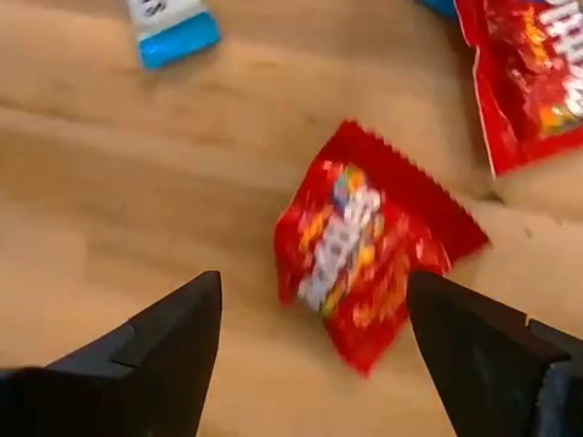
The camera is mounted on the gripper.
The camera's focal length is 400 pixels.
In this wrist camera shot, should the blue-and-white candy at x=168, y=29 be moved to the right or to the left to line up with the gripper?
right
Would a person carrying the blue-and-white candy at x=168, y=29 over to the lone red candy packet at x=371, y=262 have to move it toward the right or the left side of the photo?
right
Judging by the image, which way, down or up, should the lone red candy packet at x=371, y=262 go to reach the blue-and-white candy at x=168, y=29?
up
